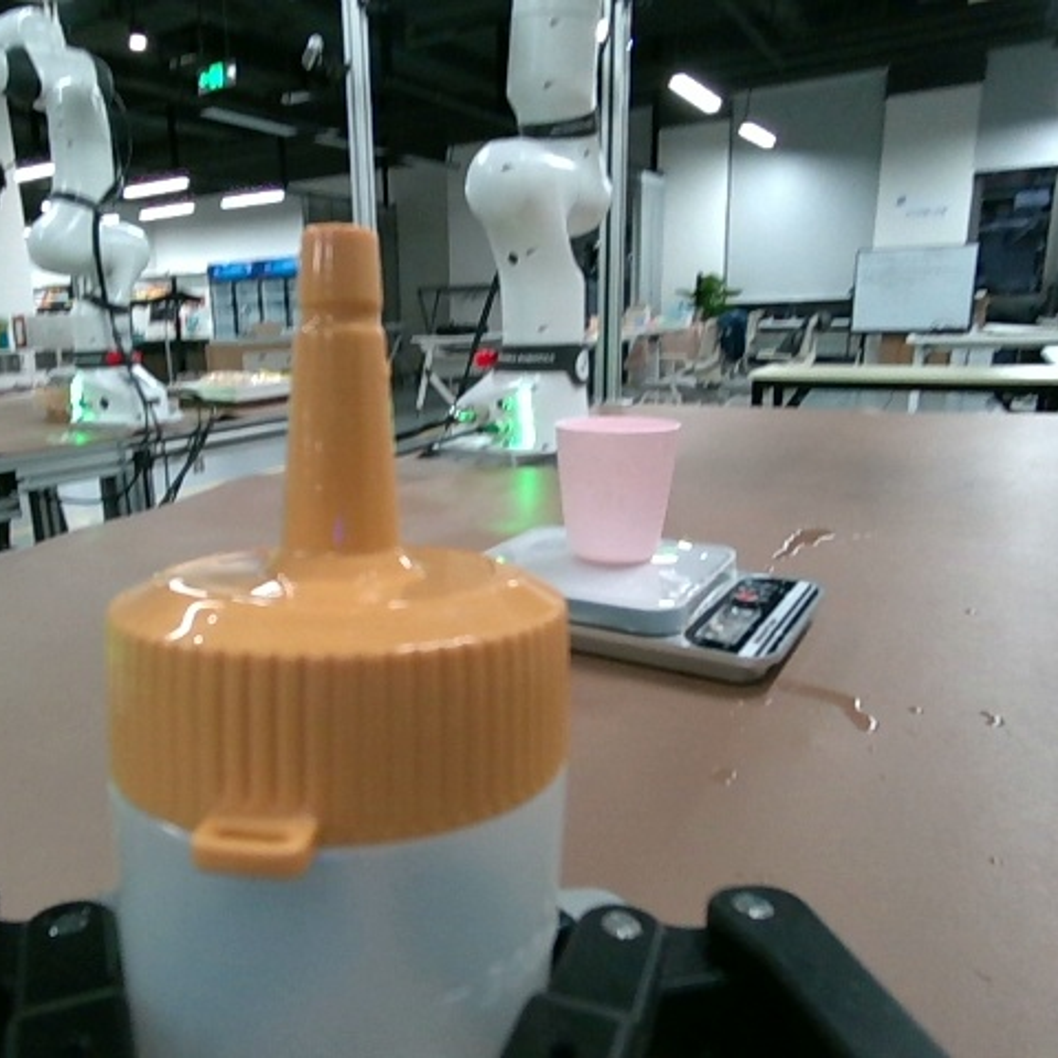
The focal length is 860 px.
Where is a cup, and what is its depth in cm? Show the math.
Location: (613, 457)
Endpoints: (560, 490), (668, 490)
Span in pixels = 668 − 560 = 108 px
Actual span ≈ 6.4 cm
Distance = focal length × actual span / span in pixels = 860 × 6.4 / 108 = 51.0 cm
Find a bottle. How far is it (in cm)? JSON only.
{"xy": [338, 699], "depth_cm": 7.8}
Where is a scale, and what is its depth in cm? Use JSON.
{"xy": [682, 611], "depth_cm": 45.8}
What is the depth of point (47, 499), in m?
1.482
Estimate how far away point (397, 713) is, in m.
0.079
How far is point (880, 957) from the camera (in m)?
0.253
